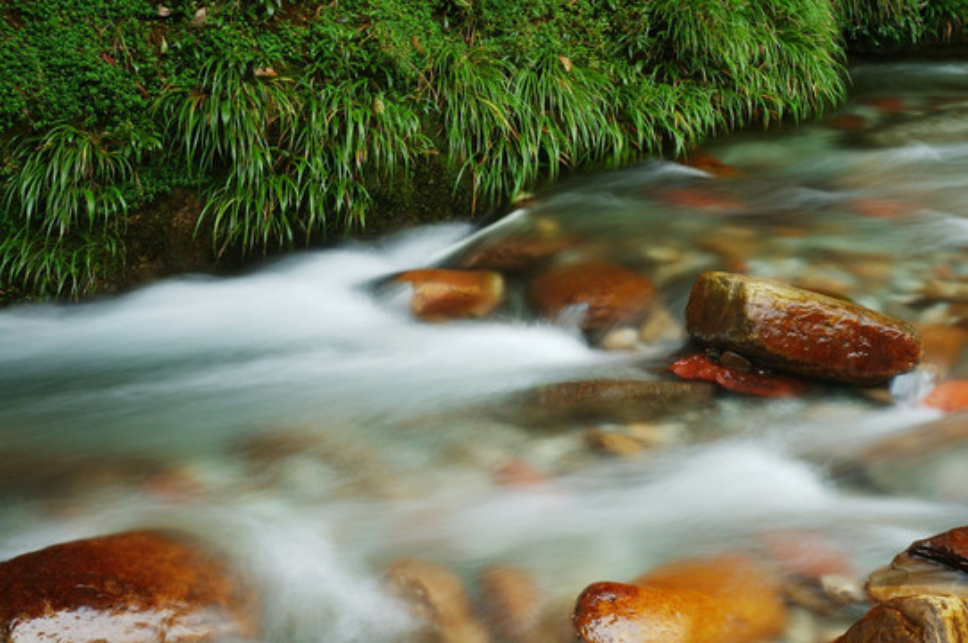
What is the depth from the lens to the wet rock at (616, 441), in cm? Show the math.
Opposite edges: (585, 435), (645, 450)
True size across the view ~ 24.5 cm
Size in the image = sqrt((645 - 585)**2 + (450 - 435)**2) = 62 px
Focal length ~ 920 px
Distance = focal length * true size / size in the image = 920 * 24.5 / 62 = 363.5 cm
